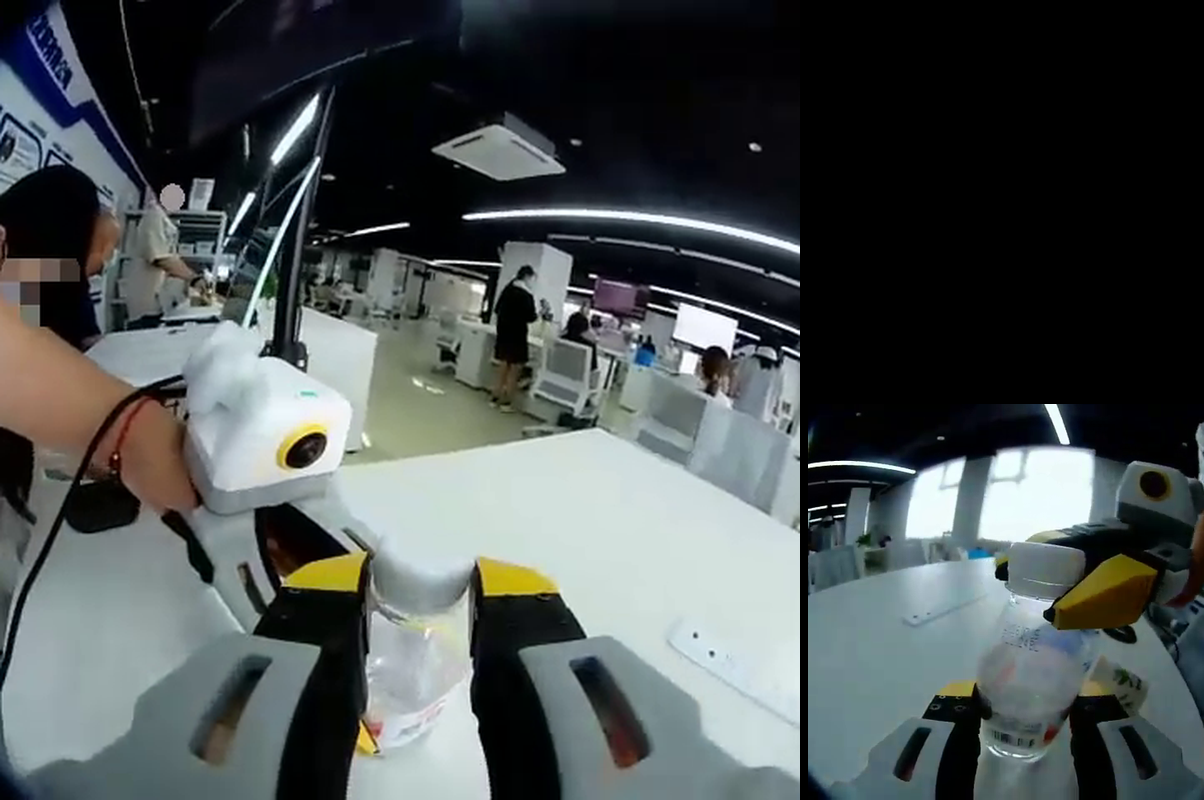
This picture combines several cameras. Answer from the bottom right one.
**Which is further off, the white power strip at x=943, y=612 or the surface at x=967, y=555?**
surface at x=967, y=555

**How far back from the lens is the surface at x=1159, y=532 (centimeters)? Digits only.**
8.4

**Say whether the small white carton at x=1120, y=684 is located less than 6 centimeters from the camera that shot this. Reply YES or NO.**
NO

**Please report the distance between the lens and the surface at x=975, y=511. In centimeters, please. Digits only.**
276.2

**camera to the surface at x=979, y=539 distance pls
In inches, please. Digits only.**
112.7

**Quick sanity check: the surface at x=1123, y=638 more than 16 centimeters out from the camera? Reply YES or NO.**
YES

